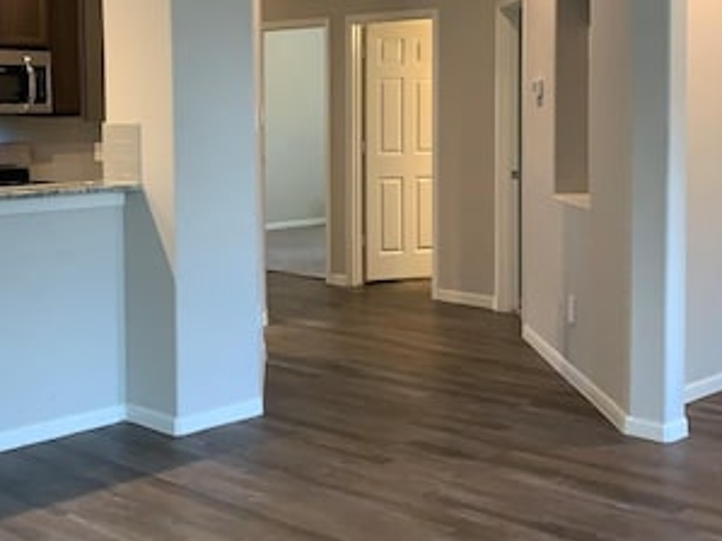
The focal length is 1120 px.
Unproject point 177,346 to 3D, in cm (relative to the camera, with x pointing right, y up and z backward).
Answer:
(-75, -31, -457)

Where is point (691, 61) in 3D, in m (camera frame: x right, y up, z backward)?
(1.44, 0.93, -5.05)

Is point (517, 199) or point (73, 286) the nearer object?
point (73, 286)

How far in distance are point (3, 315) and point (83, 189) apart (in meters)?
0.60

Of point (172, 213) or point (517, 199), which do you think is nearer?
point (172, 213)

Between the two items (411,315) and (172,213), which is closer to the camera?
(172,213)

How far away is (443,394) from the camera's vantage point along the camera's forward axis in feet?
17.5

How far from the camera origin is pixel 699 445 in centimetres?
463

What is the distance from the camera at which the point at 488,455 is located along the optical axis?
14.6 ft

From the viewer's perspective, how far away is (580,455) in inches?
176

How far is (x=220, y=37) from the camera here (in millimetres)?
4544

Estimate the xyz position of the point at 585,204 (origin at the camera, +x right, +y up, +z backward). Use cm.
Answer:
(103, 32, -533)

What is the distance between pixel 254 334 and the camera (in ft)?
16.0

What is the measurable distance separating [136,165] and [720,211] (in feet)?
8.86

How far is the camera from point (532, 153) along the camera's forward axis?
20.6 feet

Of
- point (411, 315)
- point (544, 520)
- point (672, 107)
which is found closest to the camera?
point (544, 520)

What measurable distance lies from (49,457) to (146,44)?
1.68 meters

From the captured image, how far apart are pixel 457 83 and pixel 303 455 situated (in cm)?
380

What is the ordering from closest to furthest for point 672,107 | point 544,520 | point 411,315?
point 544,520 < point 672,107 < point 411,315

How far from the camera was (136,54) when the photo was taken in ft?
14.8

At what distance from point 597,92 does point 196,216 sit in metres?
1.84

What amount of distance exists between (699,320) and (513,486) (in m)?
1.69

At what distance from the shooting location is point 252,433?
467 cm
